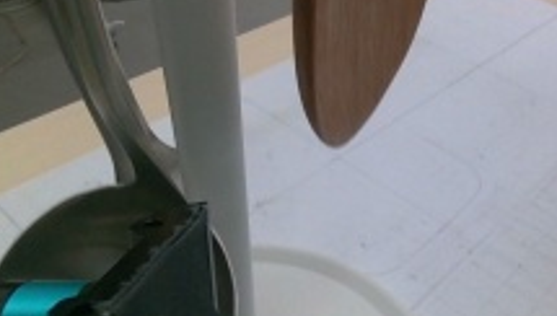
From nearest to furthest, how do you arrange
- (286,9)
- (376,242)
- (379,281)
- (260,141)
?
1. (379,281)
2. (376,242)
3. (260,141)
4. (286,9)

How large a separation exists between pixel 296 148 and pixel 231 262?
252mm

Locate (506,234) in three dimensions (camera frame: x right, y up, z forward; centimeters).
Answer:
(15.6, -5.2, 36.5)

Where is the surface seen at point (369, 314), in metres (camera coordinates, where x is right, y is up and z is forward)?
(0.051, -0.088, 0.306)

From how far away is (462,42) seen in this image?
1.871 ft

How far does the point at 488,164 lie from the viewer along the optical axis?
422mm

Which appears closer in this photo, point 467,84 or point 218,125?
point 218,125

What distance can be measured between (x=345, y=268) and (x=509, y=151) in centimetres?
19.1

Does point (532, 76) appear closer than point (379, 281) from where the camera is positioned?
No

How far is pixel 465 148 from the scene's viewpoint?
1.433 feet

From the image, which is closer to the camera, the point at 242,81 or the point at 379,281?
the point at 379,281

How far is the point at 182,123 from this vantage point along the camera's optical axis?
155mm

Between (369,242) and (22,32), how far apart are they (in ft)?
5.88

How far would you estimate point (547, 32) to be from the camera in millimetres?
590

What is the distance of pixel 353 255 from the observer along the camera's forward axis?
0.35 metres

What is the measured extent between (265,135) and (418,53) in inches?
7.87

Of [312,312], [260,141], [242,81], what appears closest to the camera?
[312,312]

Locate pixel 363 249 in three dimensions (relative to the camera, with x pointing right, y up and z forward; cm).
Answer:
(5.6, -5.9, 35.8)

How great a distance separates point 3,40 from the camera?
185.4cm

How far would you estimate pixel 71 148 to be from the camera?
1.478ft

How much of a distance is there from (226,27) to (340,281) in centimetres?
21.6

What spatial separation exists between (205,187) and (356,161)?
10.55 inches

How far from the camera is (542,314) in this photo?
31.4 cm
